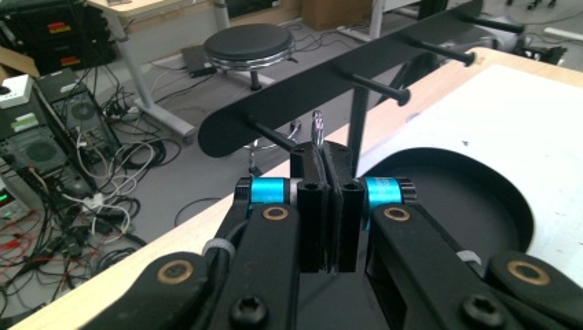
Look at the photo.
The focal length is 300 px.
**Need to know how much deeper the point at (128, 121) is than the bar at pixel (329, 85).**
151 cm.

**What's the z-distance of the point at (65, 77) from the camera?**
129 cm.

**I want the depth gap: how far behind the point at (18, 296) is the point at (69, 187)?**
20 cm.

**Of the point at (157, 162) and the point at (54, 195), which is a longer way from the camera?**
The point at (157, 162).

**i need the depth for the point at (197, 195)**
126 cm.

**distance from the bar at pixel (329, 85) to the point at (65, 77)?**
155 cm.

